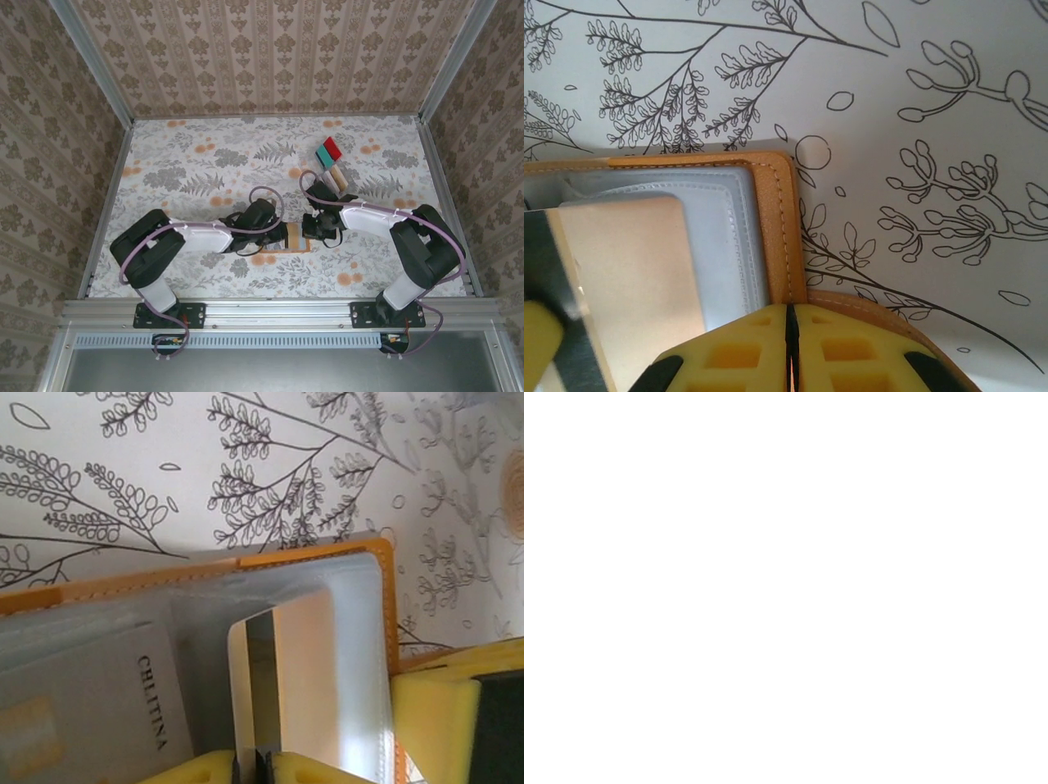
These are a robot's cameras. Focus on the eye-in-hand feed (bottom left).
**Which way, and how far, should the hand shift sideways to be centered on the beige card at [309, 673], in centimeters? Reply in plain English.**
I need to move sideways to line up with the beige card at [309, 673], and the move is 1.4 cm right.

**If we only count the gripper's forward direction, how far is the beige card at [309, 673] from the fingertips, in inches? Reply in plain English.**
The forward distance from the fingertips along the tool axis to the beige card at [309, 673] is 1.3 in.

